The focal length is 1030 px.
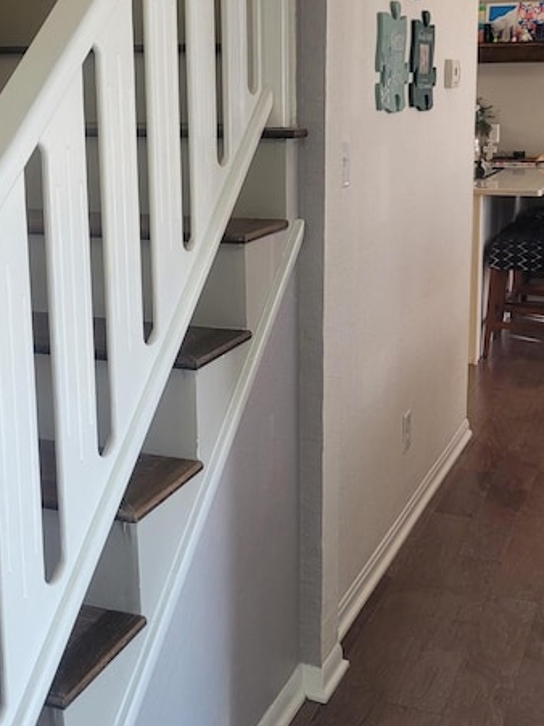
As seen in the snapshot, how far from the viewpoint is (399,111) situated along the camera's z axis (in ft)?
9.60

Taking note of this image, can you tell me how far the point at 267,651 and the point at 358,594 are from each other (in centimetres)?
66

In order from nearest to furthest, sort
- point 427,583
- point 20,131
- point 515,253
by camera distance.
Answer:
point 20,131
point 427,583
point 515,253

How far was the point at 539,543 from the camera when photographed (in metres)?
3.36

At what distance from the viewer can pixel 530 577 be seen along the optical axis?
3146 millimetres

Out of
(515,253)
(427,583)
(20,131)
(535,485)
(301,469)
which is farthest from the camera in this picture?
(515,253)

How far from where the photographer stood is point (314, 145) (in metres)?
2.21

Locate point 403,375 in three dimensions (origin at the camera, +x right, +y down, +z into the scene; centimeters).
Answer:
(41, 4, 330)

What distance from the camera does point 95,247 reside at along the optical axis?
6.49 feet

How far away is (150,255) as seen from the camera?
180 centimetres

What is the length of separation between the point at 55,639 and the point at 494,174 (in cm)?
484

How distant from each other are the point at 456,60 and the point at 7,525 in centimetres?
276

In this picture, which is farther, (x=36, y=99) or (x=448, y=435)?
(x=448, y=435)

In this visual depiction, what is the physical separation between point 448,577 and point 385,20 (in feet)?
5.29

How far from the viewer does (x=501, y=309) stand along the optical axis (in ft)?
18.6

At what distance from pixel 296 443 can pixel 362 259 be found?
2.04ft

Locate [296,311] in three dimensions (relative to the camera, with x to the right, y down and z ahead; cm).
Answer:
(6, -12, 232)

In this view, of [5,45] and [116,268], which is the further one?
[5,45]

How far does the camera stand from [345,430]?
2735 millimetres

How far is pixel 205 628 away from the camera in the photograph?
78.9 inches

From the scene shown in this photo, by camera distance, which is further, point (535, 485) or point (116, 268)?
point (535, 485)

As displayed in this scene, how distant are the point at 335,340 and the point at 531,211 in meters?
4.35

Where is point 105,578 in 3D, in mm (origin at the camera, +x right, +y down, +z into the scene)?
(-274, 352, 1728)
